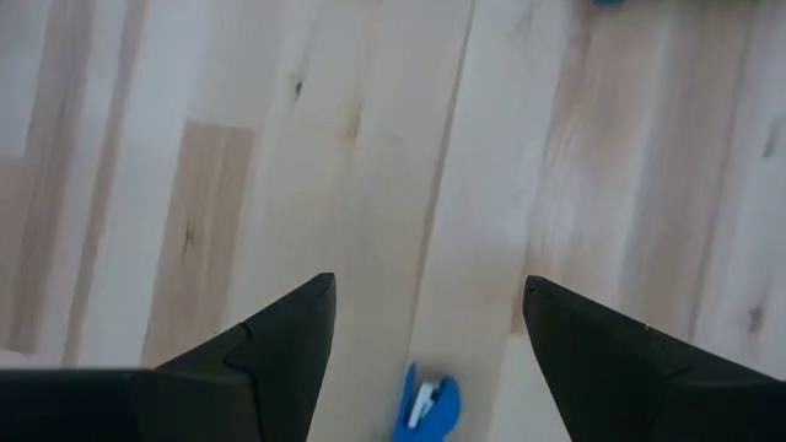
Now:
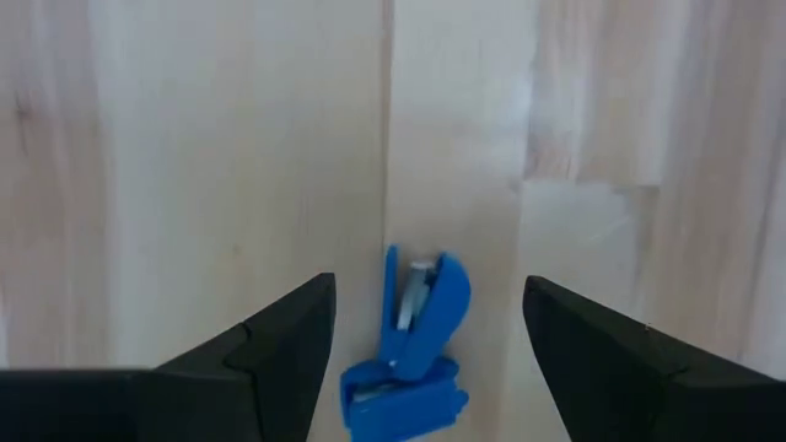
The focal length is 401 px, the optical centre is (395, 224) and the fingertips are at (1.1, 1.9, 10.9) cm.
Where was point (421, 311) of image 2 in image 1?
[426, 415]
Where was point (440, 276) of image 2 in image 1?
[442, 395]
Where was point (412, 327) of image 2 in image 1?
[418, 426]
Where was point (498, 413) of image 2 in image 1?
out of view
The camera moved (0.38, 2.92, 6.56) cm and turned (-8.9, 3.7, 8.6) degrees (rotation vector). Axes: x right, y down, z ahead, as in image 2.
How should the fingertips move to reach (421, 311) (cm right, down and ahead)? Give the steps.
In image 1: (426, 415)
Lens distortion: small, but the point shifts too little to triangulate reliably
Depth by eye ≈ 12.1 cm
Right of the camera = (x − centre x) × depth ÷ focal length = (421 − 395) × 12.1 ÷ 401 = 0.8 cm
Down from the camera = (y − centre y) × depth ÷ focal length = (311 − 224) × 12.1 ÷ 401 = 2.6 cm
Offset = (right, down, depth) − fingertips = (0.8, 2.6, 12.1) − (1.1, 1.9, 10.9) = (-0.3, 0.7, 1.2) cm
Would closing now pinch that exact spot? maybe
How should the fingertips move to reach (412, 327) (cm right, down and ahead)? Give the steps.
In image 1: (418, 426)
Lens distortion: small, but the point shifts too little to triangulate reliably
Depth by eye ≈ 12.2 cm
Right of the camera = (x − centre x) × depth ÷ focal length = (412 − 395) × 12.2 ÷ 401 = 0.5 cm
Down from the camera = (y − centre y) × depth ÷ focal length = (327 − 224) × 12.2 ÷ 401 = 3.1 cm
Offset = (right, down, depth) − fingertips = (0.5, 3.1, 12.2) − (1.1, 1.9, 10.9) = (-0.6, 1.2, 1.3) cm
Would closing now pinch that exact spot? maybe
